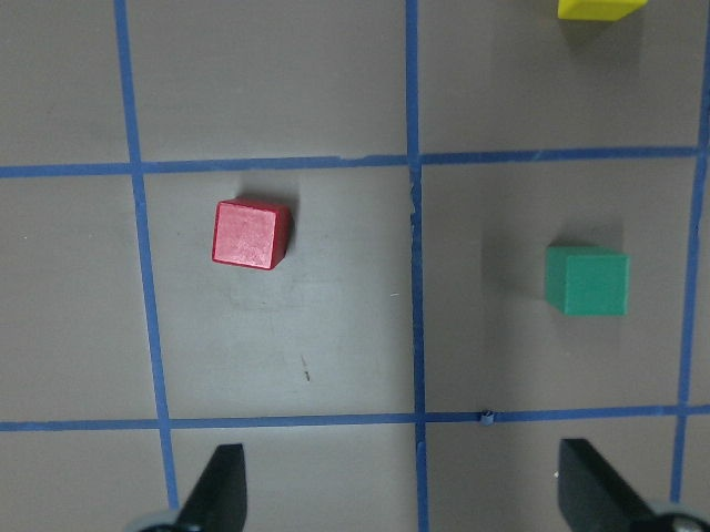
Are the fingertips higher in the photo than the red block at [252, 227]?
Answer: No.
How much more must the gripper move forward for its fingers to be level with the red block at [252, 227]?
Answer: About 24.3 centimetres.
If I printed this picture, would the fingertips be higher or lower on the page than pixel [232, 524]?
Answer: Higher.
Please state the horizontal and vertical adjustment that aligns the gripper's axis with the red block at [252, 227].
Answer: Left 9.6 centimetres / up 6.1 centimetres.
